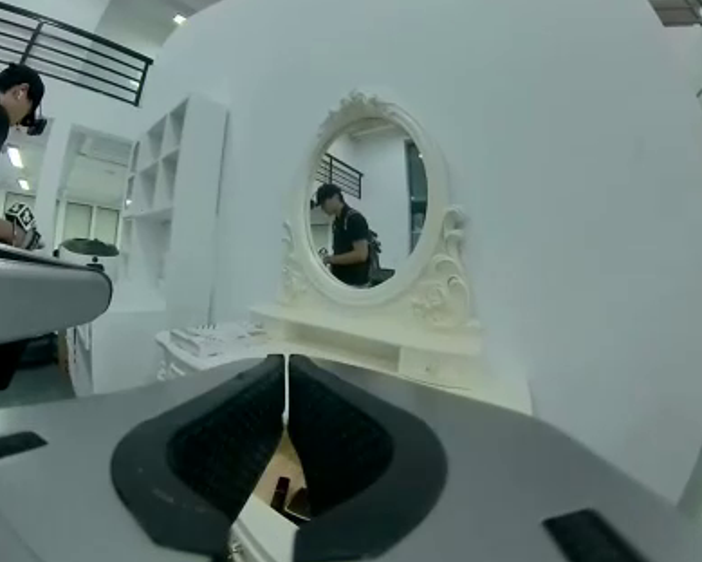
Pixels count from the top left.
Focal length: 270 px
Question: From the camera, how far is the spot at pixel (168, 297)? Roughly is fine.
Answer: That's 1088 millimetres.

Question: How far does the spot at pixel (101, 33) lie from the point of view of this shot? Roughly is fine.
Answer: Its depth is about 1657 millimetres.

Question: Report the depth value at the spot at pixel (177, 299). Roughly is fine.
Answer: 1128 millimetres from the camera.

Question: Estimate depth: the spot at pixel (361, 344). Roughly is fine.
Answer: 780 millimetres from the camera.

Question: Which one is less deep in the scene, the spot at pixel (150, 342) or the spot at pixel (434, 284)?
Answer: The nearer one is the spot at pixel (434, 284).

